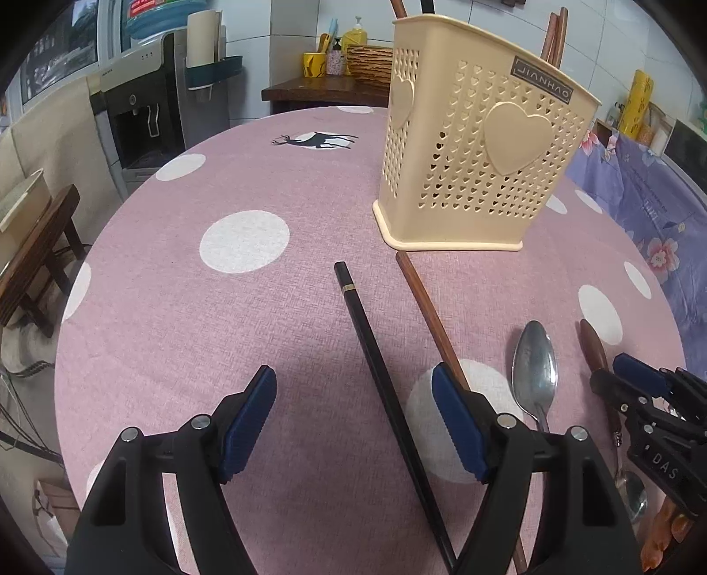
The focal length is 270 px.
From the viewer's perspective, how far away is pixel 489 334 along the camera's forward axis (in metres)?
0.154

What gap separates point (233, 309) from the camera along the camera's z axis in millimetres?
148

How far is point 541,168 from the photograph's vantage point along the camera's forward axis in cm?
14.0

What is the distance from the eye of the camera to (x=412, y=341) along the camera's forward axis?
14.7 centimetres

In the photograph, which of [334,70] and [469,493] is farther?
[334,70]

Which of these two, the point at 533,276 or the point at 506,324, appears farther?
the point at 533,276

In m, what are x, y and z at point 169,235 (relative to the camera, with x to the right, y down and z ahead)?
(-0.154, -0.051, 0.183)

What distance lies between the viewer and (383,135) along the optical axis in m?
0.339

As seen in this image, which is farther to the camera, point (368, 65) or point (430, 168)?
point (368, 65)

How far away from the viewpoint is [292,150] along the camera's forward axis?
0.284 meters

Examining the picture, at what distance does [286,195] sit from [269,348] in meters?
0.145

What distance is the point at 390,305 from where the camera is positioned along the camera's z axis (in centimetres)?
16.1

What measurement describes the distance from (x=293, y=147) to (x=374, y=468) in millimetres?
331

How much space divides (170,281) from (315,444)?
0.464ft

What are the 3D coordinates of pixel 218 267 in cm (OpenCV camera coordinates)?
(-9.3, -2.0, 16.7)

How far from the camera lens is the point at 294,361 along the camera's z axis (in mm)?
134

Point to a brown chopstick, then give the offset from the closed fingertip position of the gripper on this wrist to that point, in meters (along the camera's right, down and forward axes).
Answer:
(424, 305), offset (0.042, -0.030, 0.026)

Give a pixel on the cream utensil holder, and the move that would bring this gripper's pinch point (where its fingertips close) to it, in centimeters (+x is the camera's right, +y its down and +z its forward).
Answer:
(477, 146), offset (7.0, -12.0, -0.5)

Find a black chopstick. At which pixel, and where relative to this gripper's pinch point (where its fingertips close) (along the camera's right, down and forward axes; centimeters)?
(375, 367), offset (1.1, 0.1, 0.3)

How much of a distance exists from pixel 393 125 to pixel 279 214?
4.38 inches
